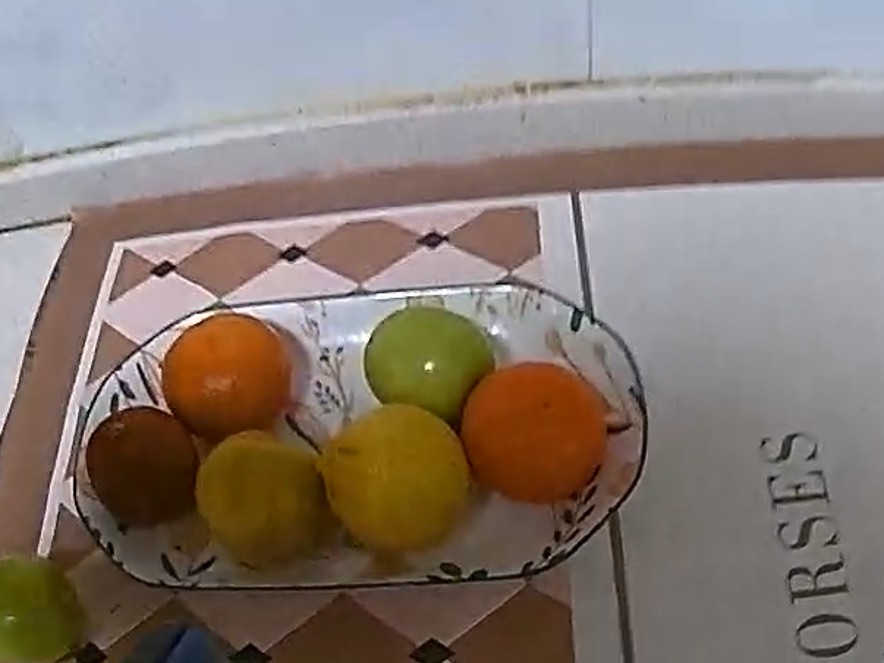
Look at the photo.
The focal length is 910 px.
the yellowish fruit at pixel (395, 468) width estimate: 2.3 inches
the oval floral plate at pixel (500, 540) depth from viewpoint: 15.1 inches
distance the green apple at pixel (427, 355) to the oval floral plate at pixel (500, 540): 3.4 inches
